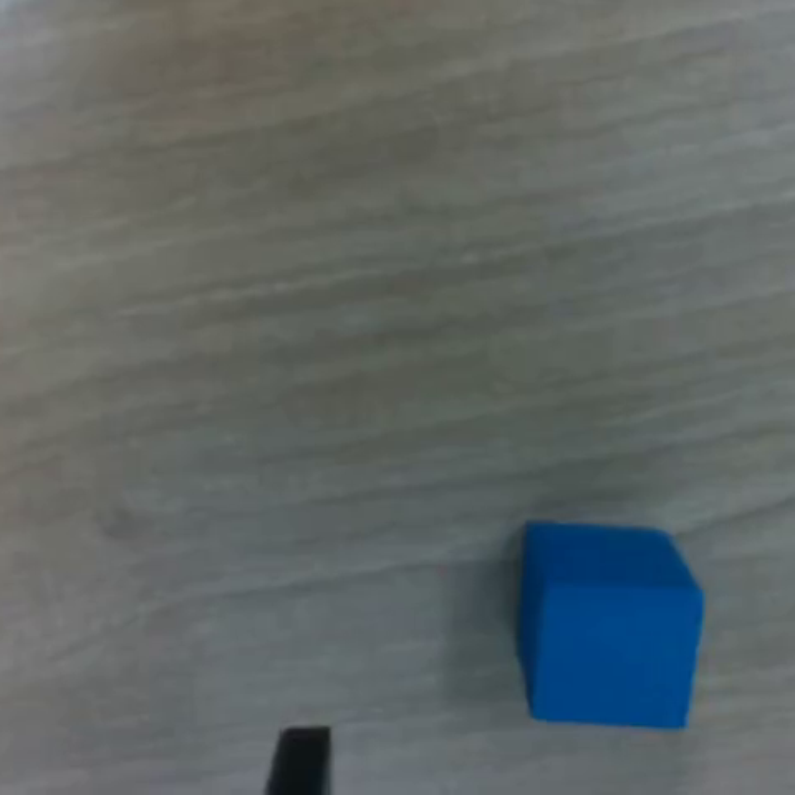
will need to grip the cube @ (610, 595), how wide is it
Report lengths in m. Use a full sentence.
A grasp on the cube @ (610, 595) requires a jaw opening of about 0.031 m.
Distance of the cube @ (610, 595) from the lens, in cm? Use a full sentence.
From where the picture was taken, the cube @ (610, 595) is about 16.0 cm away.
